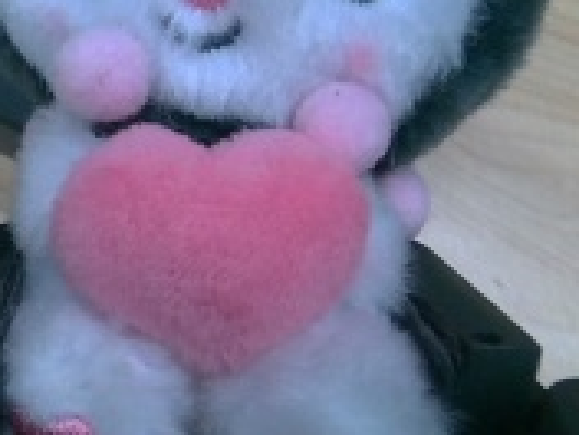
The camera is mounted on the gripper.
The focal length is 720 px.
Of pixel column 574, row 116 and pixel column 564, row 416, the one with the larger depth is pixel column 574, row 116.
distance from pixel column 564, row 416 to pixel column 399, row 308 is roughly 2.0 centimeters
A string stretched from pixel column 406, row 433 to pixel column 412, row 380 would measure 0.7 centimeters.
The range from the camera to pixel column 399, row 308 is 8.5 centimeters.
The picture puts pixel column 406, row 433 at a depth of 7.3 centimeters.
